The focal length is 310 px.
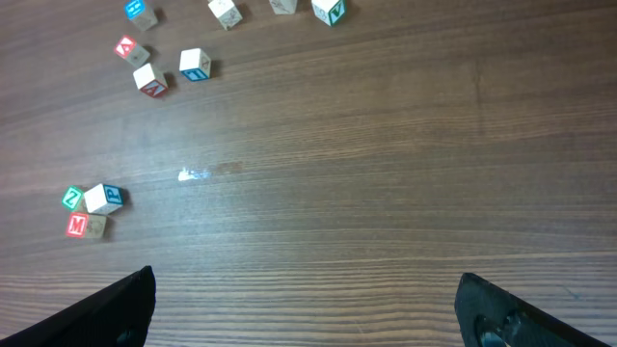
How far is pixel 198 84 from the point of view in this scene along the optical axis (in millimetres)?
443

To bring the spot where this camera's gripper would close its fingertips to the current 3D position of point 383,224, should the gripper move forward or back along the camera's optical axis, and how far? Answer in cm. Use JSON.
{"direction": "forward", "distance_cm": 25.0}

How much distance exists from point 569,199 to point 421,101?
17.6 cm

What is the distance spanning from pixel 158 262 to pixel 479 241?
1.240ft

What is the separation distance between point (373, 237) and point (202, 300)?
0.22m

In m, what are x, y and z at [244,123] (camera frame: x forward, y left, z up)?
(0.411, 0.080, 0.064)

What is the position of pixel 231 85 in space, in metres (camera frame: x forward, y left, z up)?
(0.429, 0.101, 0.120)

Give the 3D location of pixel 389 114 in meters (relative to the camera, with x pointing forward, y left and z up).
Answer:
(0.368, -0.100, 0.069)

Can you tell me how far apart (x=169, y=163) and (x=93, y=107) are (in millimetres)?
178

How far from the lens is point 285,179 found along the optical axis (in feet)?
1.25

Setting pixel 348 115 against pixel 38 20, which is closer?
pixel 348 115

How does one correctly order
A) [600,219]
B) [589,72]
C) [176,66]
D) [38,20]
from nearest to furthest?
1. [600,219]
2. [589,72]
3. [176,66]
4. [38,20]

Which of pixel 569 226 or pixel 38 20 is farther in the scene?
pixel 38 20

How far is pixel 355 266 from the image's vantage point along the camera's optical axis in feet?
1.12

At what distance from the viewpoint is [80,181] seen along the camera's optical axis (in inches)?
17.98

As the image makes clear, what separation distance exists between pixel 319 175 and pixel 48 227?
408mm

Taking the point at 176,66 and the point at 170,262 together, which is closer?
the point at 170,262

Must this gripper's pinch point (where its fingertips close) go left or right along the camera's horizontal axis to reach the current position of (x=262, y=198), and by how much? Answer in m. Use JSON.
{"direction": "left", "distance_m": 0.052}

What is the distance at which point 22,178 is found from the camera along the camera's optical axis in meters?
0.48

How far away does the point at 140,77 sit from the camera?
43.3cm

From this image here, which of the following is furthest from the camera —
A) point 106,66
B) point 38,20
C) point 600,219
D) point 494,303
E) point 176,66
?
point 38,20

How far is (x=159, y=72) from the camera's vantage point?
1.448 feet

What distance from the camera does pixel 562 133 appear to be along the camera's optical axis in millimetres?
321

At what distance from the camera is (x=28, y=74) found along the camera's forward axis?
533 mm

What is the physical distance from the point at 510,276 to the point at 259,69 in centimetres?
37.7

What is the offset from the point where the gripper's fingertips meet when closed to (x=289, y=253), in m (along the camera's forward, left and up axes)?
(0.267, 0.018, -0.059)

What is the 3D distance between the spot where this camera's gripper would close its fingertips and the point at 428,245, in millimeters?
271
